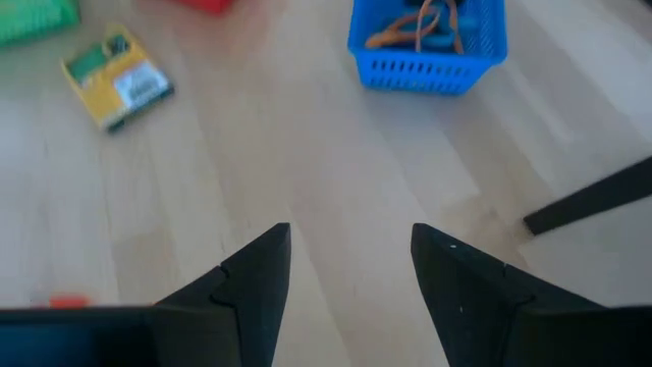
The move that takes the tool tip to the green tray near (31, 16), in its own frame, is 30.5 centimeters left, 9.4 centimeters up and 26.9 centimeters forward.
